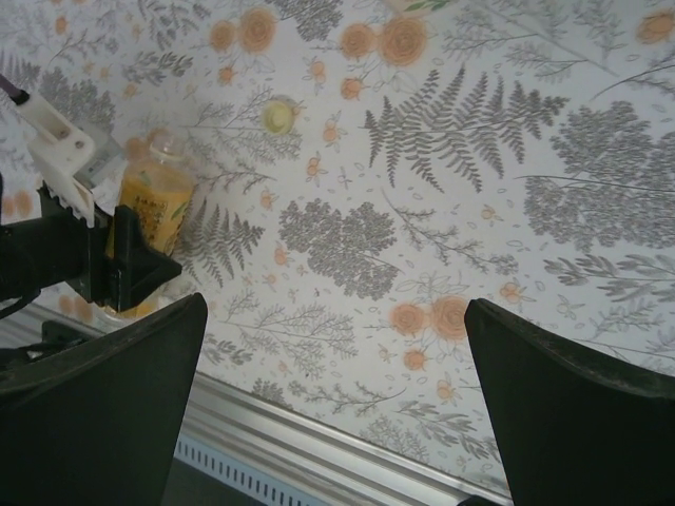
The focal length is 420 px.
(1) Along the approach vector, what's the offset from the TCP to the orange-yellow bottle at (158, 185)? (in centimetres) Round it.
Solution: Something like 21 cm.
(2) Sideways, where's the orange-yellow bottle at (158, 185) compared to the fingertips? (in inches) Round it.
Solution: It comes to 7 in left.
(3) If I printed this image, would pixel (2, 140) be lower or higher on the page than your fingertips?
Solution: In the image, pixel (2, 140) appears higher than the fingertips.
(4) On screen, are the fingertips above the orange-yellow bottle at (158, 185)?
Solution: No.
